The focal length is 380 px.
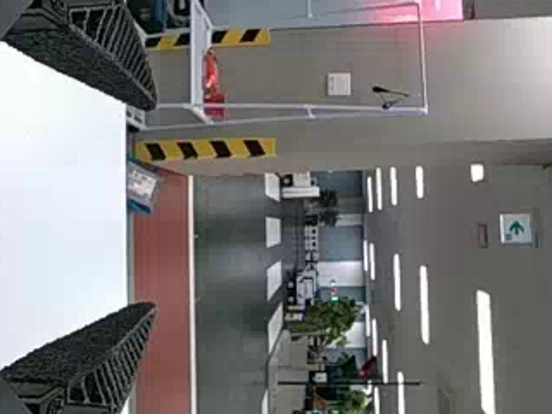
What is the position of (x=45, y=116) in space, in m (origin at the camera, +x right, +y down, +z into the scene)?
(-0.221, -0.087, 0.375)

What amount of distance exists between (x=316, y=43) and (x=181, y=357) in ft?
8.136

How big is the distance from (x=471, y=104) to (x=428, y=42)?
417mm

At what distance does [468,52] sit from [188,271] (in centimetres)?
250.9

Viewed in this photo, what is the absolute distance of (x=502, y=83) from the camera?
1902mm

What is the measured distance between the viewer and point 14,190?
13.37 inches

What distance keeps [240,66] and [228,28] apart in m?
0.241

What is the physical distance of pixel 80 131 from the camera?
42.5 centimetres

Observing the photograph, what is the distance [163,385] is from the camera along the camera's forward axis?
268.3cm

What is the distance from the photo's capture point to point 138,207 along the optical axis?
6.808 feet

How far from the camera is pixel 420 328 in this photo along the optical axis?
6427 mm

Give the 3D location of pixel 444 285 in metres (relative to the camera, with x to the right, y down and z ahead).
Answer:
(2.372, 1.108, 5.083)

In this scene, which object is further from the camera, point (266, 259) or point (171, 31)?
point (266, 259)

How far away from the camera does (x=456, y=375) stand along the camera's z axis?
4.640 m

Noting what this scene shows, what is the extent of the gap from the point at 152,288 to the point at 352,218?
27.731ft

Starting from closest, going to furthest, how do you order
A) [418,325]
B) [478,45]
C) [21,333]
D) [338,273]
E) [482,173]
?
[21,333], [478,45], [482,173], [418,325], [338,273]

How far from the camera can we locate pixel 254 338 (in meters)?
5.573

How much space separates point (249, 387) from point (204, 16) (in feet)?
15.252

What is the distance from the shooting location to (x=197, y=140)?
6.953ft

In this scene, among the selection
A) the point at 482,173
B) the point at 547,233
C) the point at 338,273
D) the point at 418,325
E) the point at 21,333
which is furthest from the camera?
the point at 338,273

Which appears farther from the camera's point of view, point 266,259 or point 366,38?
point 266,259

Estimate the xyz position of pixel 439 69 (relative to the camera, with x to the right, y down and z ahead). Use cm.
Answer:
(88.8, -74.7, 195.7)
